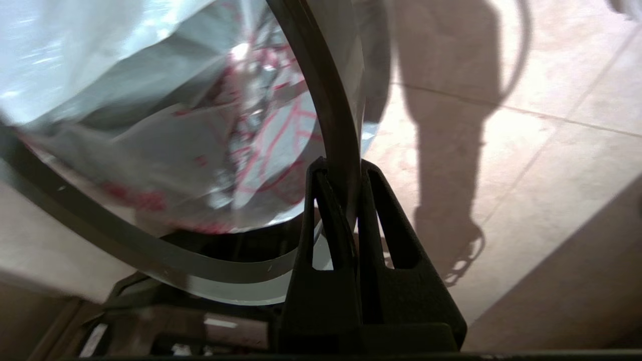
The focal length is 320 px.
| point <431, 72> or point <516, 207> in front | point <431, 72> |
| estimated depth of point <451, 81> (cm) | 44.6 |
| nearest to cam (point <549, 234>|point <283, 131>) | point <283, 131> |
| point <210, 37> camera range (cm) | 28.3 |
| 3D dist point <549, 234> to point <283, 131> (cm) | 63.4 |
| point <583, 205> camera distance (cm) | 57.4 |
